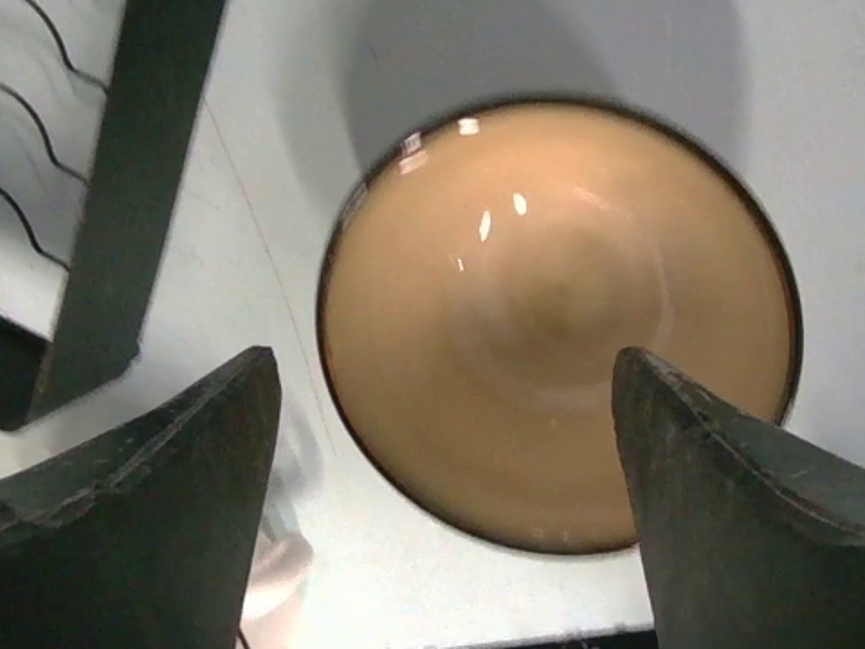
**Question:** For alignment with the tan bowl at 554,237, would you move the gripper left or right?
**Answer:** The tan bowl at 554,237? right.

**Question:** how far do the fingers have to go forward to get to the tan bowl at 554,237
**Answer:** The tan bowl at 554,237 is 8.6 cm ahead.

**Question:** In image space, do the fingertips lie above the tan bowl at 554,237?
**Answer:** No.

